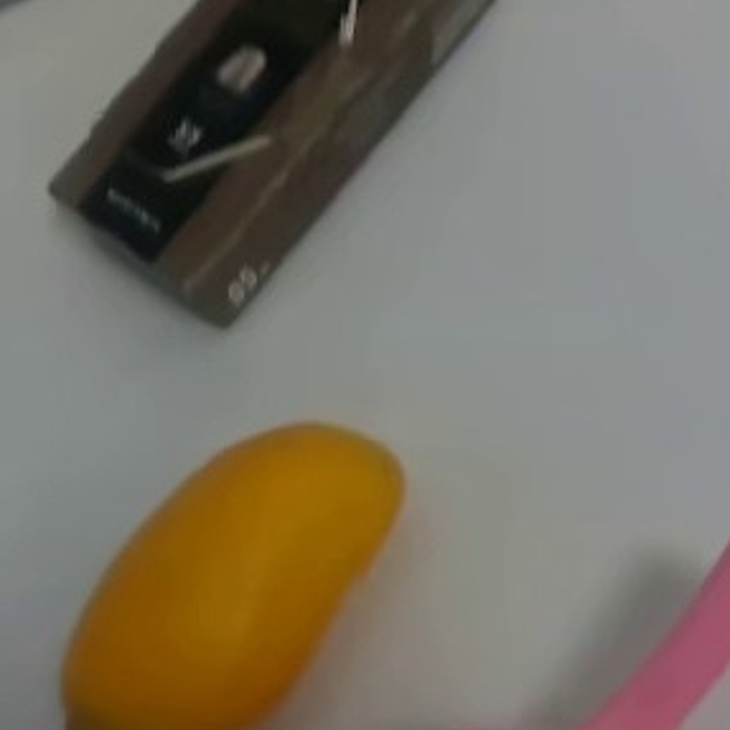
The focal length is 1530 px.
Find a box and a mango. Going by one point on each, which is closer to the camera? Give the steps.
Box: at (220, 153), depth ≈ 47.4 cm
Mango: at (209, 614), depth ≈ 41.7 cm
Compare the depths: 41.7 < 47.4
Answer: mango
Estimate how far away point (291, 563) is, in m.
0.42
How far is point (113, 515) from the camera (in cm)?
49.5
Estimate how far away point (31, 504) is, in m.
0.50
